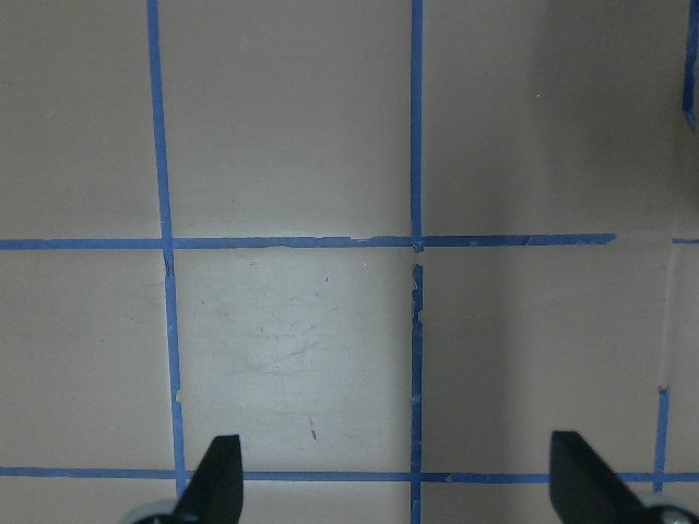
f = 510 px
Prompt: For this image, determine the depth of the surface at (564,502). Use a full sentence.
Response: The depth of the surface at (564,502) is 13.6 centimeters.

Prompt: Under 90 centimeters from the camera, the surface at (446,97)? Reply YES or NO.
Response: YES

Prompt: For this image, determine the depth of the surface at (620,225). Use a full sentence.
Response: The surface at (620,225) appears at a camera distance of 47.1 centimeters.

Prompt: How far from the camera would you say the surface at (641,287) is? Use a full sentence.
Response: The surface at (641,287) lies at roughly 47.8 centimeters from the camera.

Prompt: Please report the distance between the lens and the surface at (581,286). Use a full sentence.
Response: Along the camera's viewing axis, the surface at (581,286) is 47.9 centimeters out.

Prompt: How far is the surface at (324,332) from me, looking through this camera? Use a full sentence.
Response: The camera is separated from the surface at (324,332) by 49.3 centimeters.

Prompt: What's the distance from my viewpoint to the surface at (259,465)? Use a full sentence.
Response: Measured from the camera, the surface at (259,465) is 51.4 centimeters away.

Prompt: Measure the surface at (620,225) to the surface at (564,502), straight line. Use a full sentence.
Response: Between the surface at (620,225) and the surface at (564,502), the distance is 39.9 centimeters.

